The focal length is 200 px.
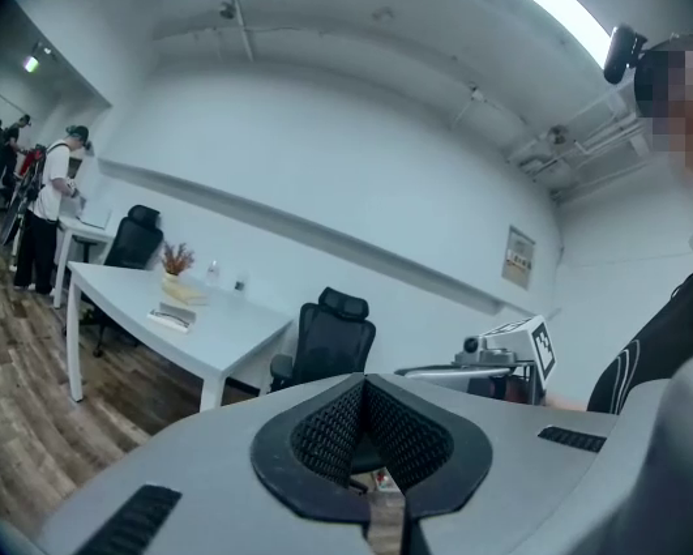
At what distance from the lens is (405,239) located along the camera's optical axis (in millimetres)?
1441

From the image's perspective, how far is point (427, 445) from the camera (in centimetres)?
6.0

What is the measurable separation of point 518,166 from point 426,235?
161.9 cm

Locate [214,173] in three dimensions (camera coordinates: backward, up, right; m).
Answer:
(-1.350, 0.846, -1.081)

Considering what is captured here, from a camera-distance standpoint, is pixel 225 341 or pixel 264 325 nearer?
pixel 225 341

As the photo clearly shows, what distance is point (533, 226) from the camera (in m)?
1.574

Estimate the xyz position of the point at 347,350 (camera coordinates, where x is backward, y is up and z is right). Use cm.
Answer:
(-123.4, -47.4, 0.6)

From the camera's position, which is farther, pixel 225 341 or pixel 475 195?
pixel 475 195

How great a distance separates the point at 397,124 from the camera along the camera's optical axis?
4.860 feet

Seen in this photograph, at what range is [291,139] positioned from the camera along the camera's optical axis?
1.405 metres

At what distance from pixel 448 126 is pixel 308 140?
137.4 centimetres

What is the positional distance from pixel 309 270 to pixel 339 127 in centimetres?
124.0

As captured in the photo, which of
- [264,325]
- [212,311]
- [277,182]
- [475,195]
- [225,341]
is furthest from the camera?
[475,195]

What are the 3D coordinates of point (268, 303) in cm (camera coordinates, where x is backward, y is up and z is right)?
(-147.9, -20.2, -60.8)

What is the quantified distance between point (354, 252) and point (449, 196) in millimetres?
955

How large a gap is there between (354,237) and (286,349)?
40.21 inches

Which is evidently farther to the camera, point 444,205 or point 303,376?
point 444,205

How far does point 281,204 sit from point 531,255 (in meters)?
2.419

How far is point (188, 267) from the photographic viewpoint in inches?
39.49

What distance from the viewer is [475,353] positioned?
192mm

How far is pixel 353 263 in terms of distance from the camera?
5.075 ft

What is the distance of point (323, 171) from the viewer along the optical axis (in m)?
1.414

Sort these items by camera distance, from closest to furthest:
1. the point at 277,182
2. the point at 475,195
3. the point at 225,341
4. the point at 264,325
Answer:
the point at 225,341
the point at 264,325
the point at 277,182
the point at 475,195
